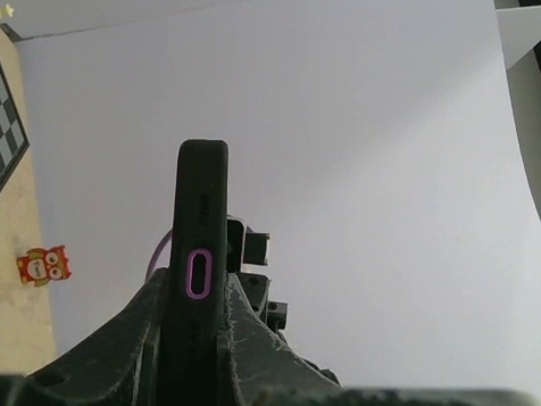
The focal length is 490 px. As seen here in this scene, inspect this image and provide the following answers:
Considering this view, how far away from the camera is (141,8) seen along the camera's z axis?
885 millimetres

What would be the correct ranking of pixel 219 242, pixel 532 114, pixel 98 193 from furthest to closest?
pixel 532 114
pixel 98 193
pixel 219 242

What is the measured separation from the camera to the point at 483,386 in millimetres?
863

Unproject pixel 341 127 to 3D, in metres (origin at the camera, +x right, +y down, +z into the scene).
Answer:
(0.129, -0.139, 0.925)

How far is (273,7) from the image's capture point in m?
0.96

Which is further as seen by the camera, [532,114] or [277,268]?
[532,114]

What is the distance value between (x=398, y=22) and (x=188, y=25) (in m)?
0.41

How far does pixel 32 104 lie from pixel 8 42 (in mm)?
113

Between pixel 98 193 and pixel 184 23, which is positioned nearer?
pixel 98 193

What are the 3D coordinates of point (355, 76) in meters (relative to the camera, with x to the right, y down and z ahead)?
(0.159, -0.240, 0.949)

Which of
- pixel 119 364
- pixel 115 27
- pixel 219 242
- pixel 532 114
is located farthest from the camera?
pixel 532 114

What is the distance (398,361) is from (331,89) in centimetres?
50.1

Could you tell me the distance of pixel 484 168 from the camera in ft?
3.10

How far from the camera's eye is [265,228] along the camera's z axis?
869mm

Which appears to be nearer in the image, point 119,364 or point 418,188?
point 119,364

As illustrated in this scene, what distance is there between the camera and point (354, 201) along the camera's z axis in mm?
899

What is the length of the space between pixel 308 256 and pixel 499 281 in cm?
34.3

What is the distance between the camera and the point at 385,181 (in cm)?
91.5

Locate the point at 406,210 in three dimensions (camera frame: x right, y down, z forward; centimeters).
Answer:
(24.2, 1.4, 90.9)

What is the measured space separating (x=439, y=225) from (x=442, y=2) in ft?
1.48

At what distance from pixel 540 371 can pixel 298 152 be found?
56.0cm

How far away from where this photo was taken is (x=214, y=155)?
0.12 metres

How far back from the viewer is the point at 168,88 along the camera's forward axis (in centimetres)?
90.0
